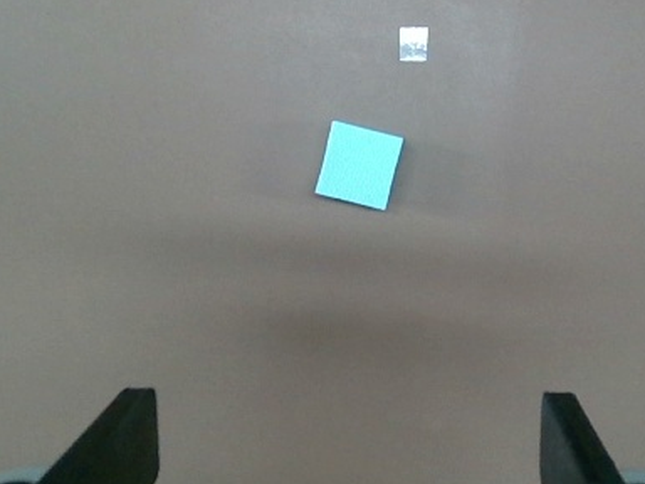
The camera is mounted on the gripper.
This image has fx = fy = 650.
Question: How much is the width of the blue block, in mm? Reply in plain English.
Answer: Side to side, the width of the blue block is about 57 mm.

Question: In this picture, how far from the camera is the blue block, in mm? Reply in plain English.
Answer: The scene depth at the blue block is 528 mm.

